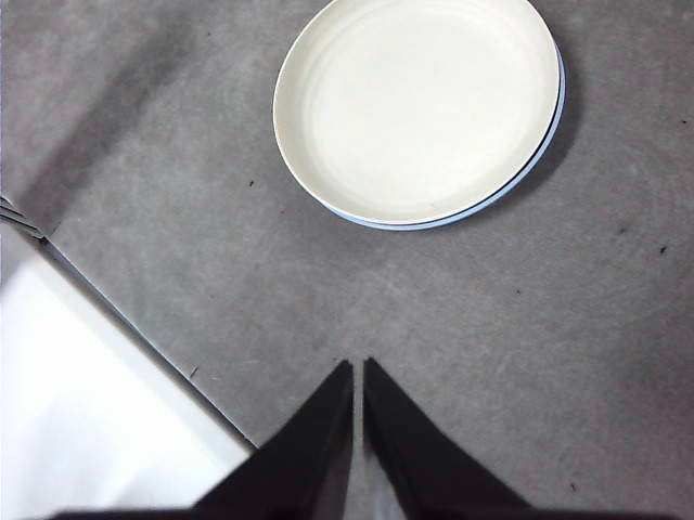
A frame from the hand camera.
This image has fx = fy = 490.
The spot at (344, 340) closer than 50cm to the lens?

Yes.

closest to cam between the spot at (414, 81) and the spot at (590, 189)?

spot at (590, 189)

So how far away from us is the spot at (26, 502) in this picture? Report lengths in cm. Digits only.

37.2

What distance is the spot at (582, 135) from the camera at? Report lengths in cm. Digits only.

32.9

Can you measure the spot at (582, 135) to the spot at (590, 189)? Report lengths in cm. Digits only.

4.0

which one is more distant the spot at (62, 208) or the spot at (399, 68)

spot at (62, 208)

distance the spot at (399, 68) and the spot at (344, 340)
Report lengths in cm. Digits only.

21.5

